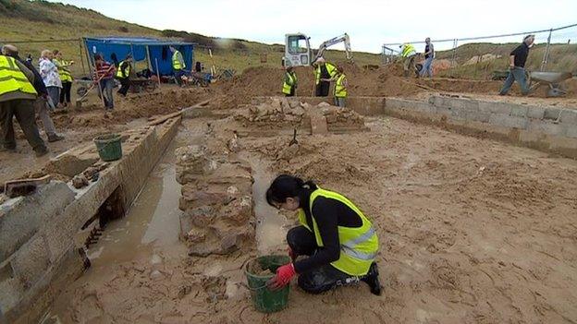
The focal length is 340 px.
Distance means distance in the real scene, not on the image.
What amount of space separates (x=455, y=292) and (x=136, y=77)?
1398cm

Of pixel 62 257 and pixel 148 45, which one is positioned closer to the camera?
pixel 62 257

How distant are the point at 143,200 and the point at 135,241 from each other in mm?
1181

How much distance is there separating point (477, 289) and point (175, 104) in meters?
10.7

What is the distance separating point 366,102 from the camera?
1097 centimetres

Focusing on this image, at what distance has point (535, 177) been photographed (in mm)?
5082

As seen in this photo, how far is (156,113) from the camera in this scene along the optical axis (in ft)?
35.0

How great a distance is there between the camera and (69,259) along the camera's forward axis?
3.03 meters

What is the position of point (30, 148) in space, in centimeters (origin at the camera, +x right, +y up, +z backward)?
(-511, 28, -677)

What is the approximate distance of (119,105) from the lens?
1048 centimetres

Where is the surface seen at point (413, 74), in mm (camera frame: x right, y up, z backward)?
(5120, 3590, -13938)

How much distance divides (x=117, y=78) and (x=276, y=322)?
1180 centimetres

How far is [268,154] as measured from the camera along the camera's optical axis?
21.8 ft

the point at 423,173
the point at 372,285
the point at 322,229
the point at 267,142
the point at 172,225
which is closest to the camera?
the point at 322,229

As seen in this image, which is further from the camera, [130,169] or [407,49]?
[407,49]

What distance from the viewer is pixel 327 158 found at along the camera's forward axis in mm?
5848

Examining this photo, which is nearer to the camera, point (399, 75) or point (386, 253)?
point (386, 253)

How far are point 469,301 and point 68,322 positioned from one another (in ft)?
10.2

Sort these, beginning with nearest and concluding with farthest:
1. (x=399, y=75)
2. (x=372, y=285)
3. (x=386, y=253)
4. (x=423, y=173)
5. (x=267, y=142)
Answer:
(x=372, y=285)
(x=386, y=253)
(x=423, y=173)
(x=267, y=142)
(x=399, y=75)

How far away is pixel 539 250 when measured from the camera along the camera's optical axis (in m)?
3.39

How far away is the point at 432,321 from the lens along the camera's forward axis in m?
2.52

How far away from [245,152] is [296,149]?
1.23m

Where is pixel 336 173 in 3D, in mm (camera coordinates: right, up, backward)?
(736, -171, -5270)
